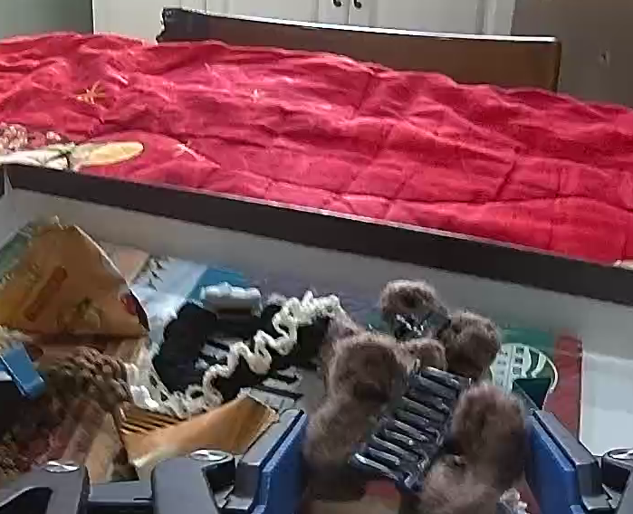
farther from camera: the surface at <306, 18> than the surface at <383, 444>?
yes
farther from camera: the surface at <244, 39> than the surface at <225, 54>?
yes
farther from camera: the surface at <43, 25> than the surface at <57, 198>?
yes
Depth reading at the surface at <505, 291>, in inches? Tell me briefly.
Around 10.1 inches.
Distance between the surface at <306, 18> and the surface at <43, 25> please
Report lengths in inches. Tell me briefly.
Looks like 37.4 inches.
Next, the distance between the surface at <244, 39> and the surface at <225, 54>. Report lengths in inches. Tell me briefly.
Around 7.6 inches.
